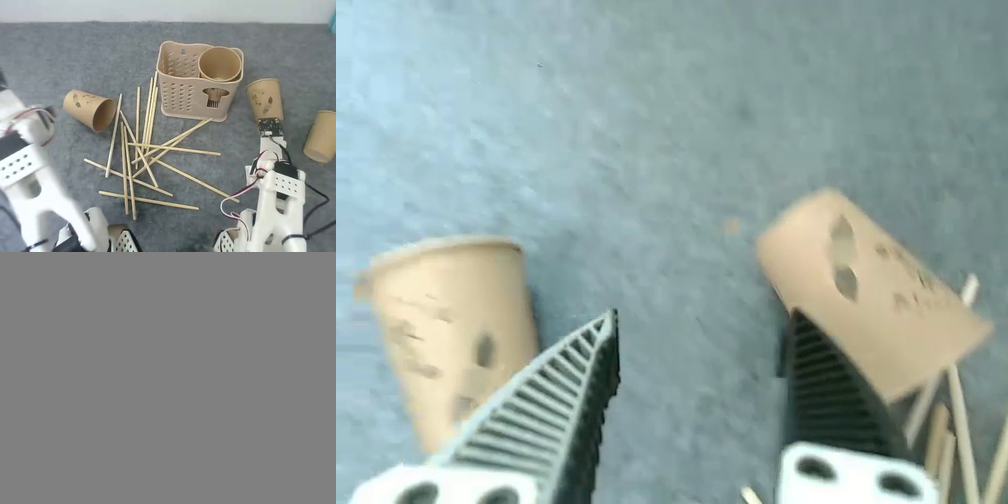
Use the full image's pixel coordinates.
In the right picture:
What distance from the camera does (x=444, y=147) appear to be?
0.262 metres

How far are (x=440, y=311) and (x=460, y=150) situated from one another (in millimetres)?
120

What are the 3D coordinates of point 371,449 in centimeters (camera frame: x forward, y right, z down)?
(23.3, -14.2, 9.7)

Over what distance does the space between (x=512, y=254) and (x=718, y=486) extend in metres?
0.147

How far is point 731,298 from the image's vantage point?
25.2 cm

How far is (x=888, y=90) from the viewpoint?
27.4 centimetres

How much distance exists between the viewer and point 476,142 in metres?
0.263

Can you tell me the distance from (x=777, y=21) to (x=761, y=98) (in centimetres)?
4.8

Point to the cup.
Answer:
[871,296]

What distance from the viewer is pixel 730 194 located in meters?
0.262

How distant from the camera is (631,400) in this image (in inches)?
9.32

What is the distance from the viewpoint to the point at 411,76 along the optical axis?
10.55 inches

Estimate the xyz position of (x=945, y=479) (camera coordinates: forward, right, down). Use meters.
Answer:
(0.232, 0.138, 0.111)

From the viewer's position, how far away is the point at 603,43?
274 mm

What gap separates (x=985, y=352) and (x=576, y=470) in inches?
9.86
